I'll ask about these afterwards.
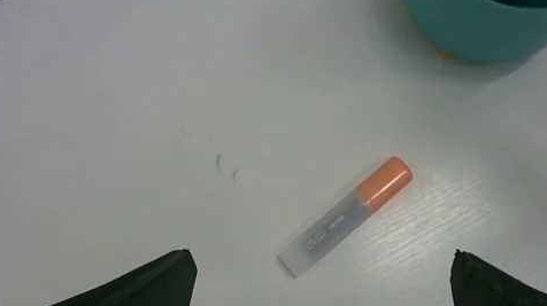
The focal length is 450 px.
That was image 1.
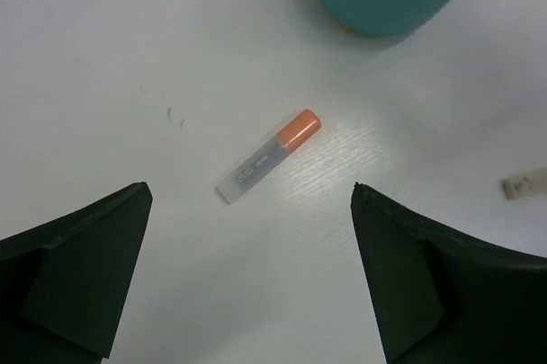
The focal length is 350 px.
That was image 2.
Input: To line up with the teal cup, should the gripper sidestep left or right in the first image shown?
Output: right
